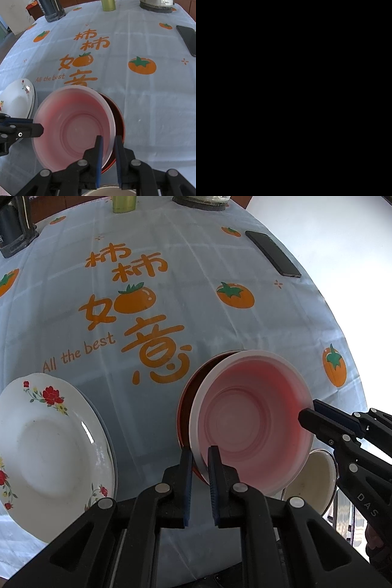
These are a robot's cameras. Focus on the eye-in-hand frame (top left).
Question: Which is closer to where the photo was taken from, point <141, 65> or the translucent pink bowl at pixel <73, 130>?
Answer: That would be the translucent pink bowl at pixel <73, 130>.

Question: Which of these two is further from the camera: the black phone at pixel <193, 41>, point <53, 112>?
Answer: Probably the black phone at pixel <193, 41>.

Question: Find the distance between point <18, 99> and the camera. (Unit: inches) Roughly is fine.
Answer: The camera is 11 in from point <18, 99>.

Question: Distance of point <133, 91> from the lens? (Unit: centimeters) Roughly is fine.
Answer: Close to 23 cm.

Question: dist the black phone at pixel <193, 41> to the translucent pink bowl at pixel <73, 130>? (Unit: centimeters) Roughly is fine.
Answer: About 41 cm apart.

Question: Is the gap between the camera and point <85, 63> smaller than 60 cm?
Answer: yes

